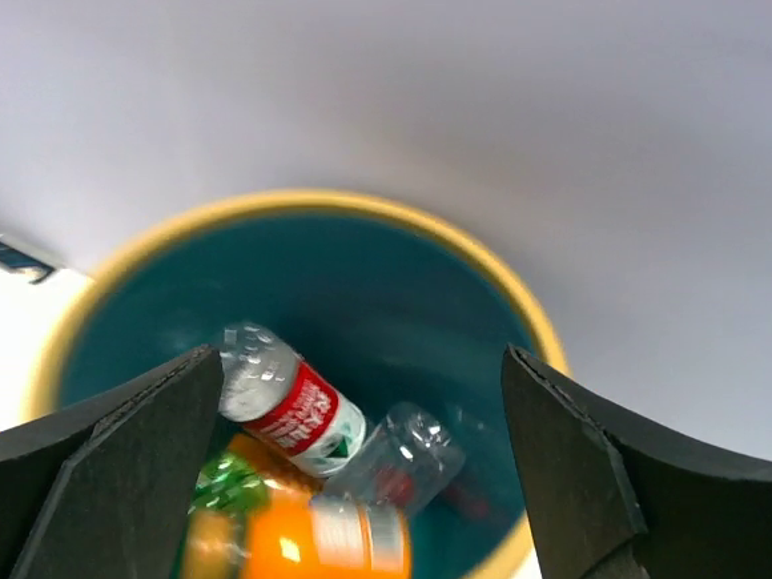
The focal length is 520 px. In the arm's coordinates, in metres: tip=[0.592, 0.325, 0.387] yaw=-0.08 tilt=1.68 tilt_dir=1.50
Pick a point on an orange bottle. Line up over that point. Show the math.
Orange bottle: pixel (321, 555)
Spot straight below the gripper: (341, 525)
Gap right in the picture ≈ -0.008 m
Gap up in the picture ≈ -0.015 m
Picture right, in the arm's axes = (cos(yaw), sin(yaw)) = (cos(-0.08), sin(-0.08)) = (0.997, -0.080)
Picture up, in the arm's axes = (-sin(yaw), cos(yaw)) = (0.080, 0.997)
Move = gap right × picture right + gap up × picture up = -0.008 × (0.997, -0.080) + (-0.015) × (0.080, 0.997) = (-0.009, -0.014) m
New position = tip + move = (0.592, 0.325) + (-0.009, -0.014) = (0.583, 0.311) m
Distance to move = √((-0.009)² + (-0.014)²) = 0.017 m
Lined up to begin with (within 0.02 m)? 0.017 < 0.02, so yes
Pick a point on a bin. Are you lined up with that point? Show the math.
Bin: pixel (389, 298)
Spot straight below the gripper: (341, 525)
Gap right in the picture ≈ 0.022 m
Gap up in the picture ≈ 0.150 m
Picture right, in the arm's axes = (cos(yaw), sin(yaw)) = (cos(-0.08), sin(-0.08)) = (0.997, -0.080)
Picture up, in the arm's axes = (-sin(yaw), cos(yaw)) = (0.080, 0.997)
Move = gap right × picture right + gap up × picture up = 0.022 × (0.997, -0.080) + 0.150 × (0.080, 0.997) = (0.034, 0.148) m
New position = tip + move = (0.592, 0.325) + (0.034, 0.148) = (0.626, 0.473) m
Distance to move = √(0.034² + 0.148²) = 0.152 m
Lined up (within 0.02 m)? 0.152 ≥ 0.02, so no
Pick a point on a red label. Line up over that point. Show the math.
Red label: pixel (297, 422)
Spot straight below the gripper: (341, 525)
Gap right in the picture ≈ -0.031 m
Gap up in the picture ≈ 0.092 m
Picture right, in the arm's axes = (cos(yaw), sin(yaw)) = (cos(-0.08), sin(-0.08)) = (0.997, -0.080)
Picture up, in the arm's axes = (-sin(yaw), cos(yaw)) = (0.080, 0.997)
Move = gap right × picture right + gap up × picture up = -0.031 × (0.997, -0.080) + 0.092 × (0.080, 0.997) = (-0.024, 0.094) m
New position = tip + move = (0.592, 0.325) + (-0.024, 0.094) = (0.568, 0.419) m
Distance to move = √((-0.024)² + 0.094²) = 0.097 m
Lined up to begin with (within 0.02 m)? 0.097 ≥ 0.02, so no
